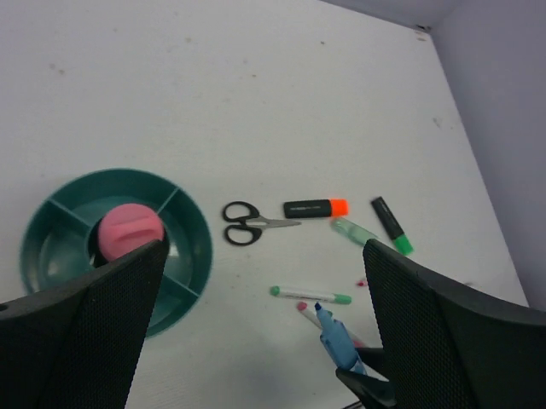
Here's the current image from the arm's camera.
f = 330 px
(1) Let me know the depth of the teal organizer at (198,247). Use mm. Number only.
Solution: 346
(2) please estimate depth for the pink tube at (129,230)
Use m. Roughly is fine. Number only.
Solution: 0.22
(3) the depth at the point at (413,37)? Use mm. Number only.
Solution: 788
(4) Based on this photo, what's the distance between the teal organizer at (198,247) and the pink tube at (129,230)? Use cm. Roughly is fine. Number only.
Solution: 13
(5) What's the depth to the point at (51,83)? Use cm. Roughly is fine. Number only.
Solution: 38
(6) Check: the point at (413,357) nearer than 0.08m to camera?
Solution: No
